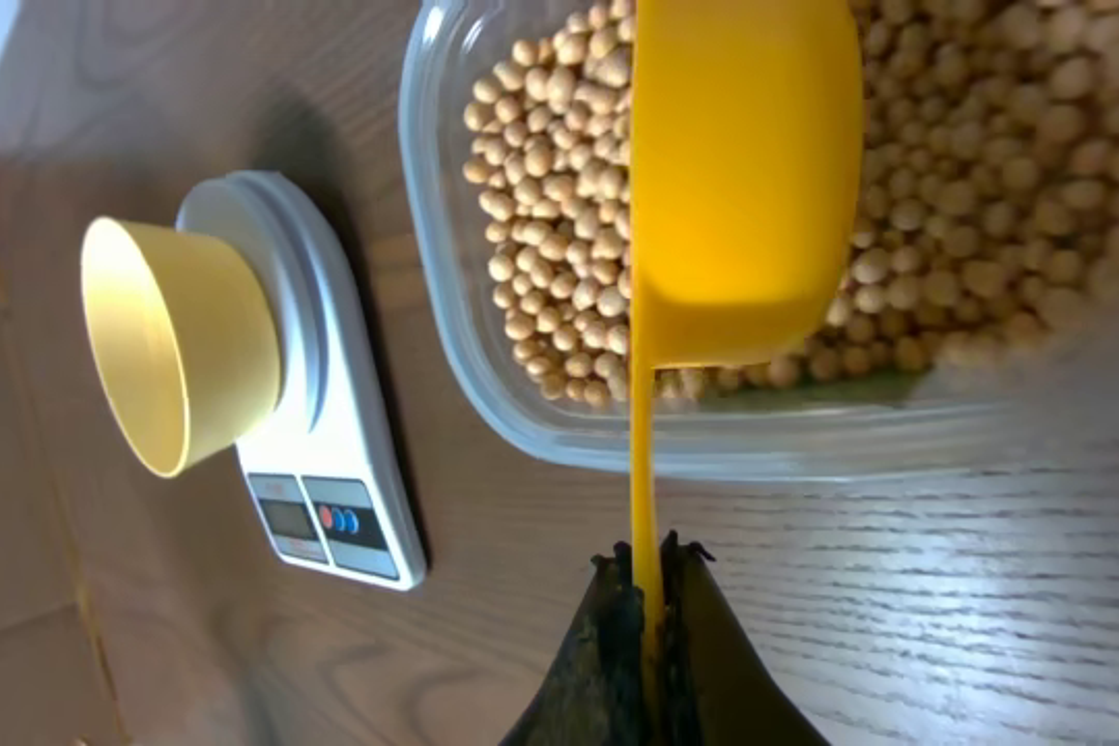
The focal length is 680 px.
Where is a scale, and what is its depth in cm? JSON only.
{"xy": [318, 463], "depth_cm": 34.5}
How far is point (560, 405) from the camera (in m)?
0.163
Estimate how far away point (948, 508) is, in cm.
17.7
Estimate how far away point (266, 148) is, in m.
0.366
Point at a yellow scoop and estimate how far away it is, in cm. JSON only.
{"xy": [747, 63], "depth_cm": 9.3}
